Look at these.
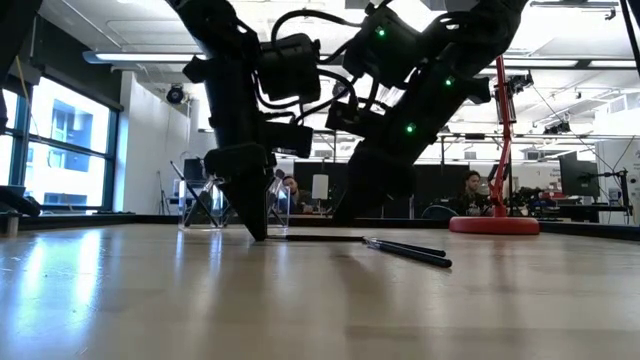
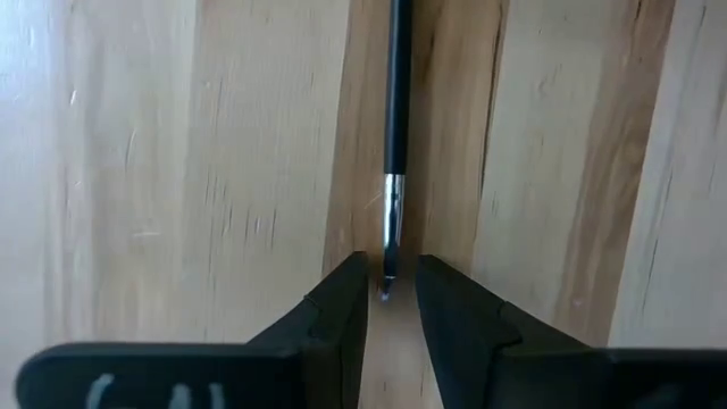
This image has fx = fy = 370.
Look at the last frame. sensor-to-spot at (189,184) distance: 105 millimetres
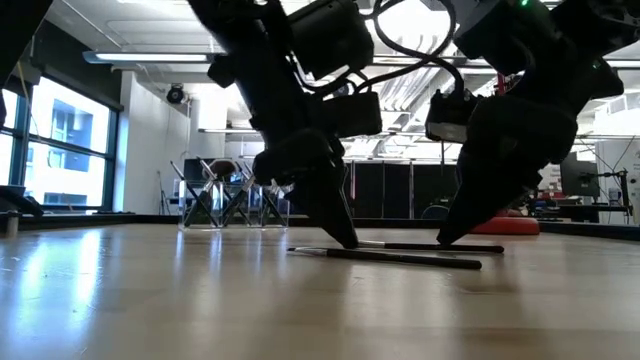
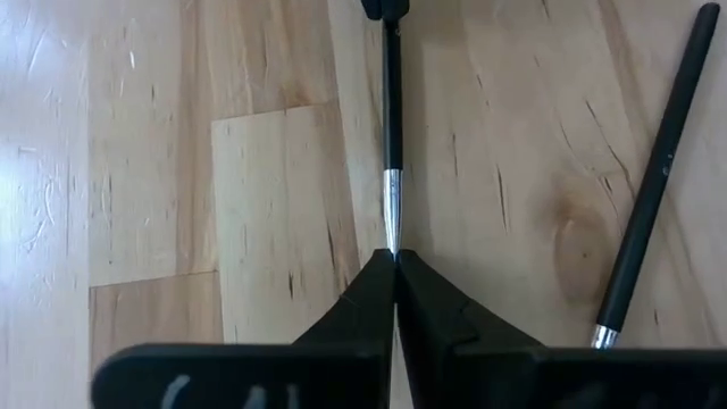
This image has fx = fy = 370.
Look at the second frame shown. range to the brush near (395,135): 98 millimetres
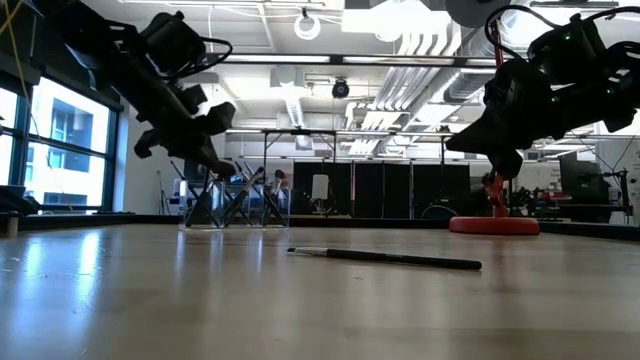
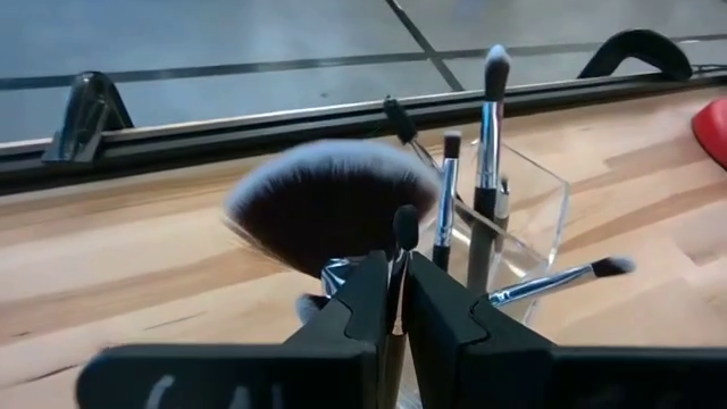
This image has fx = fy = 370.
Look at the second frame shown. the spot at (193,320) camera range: 109 millimetres
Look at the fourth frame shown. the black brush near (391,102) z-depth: 97 millimetres
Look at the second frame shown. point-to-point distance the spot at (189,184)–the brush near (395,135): 60 millimetres
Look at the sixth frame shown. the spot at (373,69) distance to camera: 1746 millimetres
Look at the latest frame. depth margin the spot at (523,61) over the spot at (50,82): 712 millimetres
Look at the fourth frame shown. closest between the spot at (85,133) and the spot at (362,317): The spot at (362,317)
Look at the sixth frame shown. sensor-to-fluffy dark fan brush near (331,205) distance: 118 millimetres
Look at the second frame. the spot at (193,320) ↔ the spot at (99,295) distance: 30 millimetres
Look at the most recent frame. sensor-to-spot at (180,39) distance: 1624 millimetres
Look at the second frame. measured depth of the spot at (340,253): 105 millimetres
